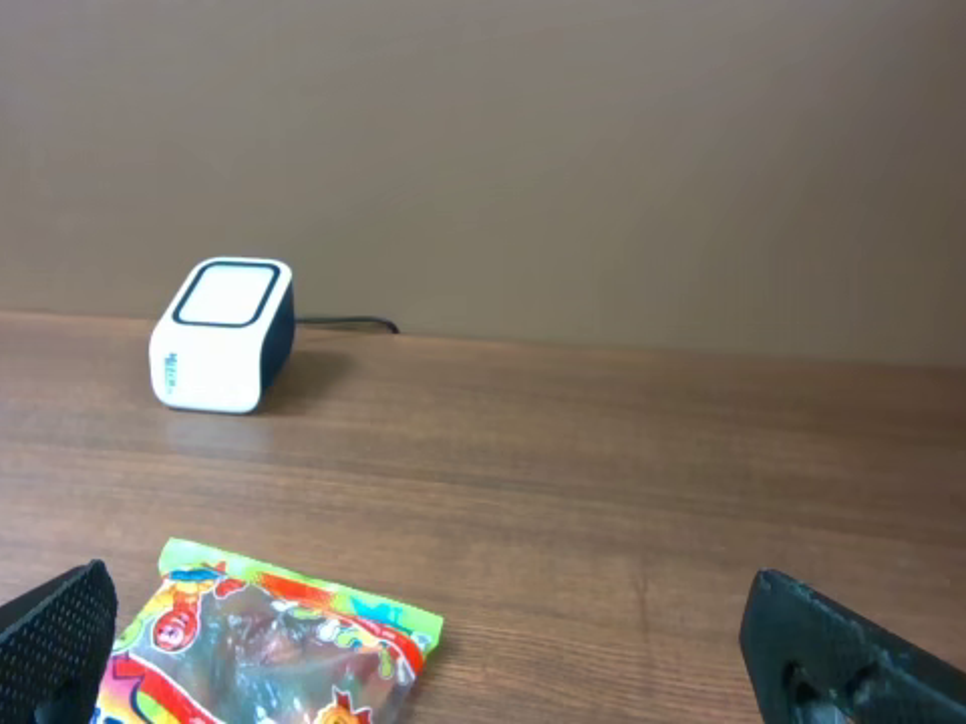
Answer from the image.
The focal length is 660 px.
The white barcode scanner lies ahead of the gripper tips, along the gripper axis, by 38.6cm.
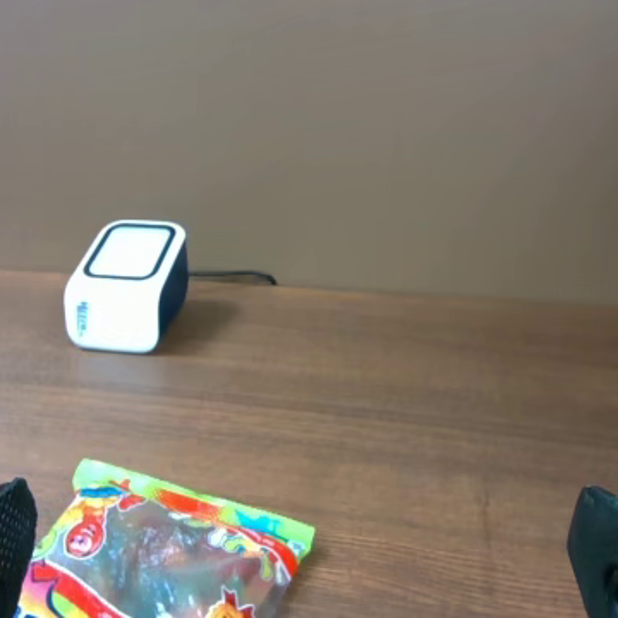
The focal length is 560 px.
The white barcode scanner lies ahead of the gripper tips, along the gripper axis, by 38.4cm.
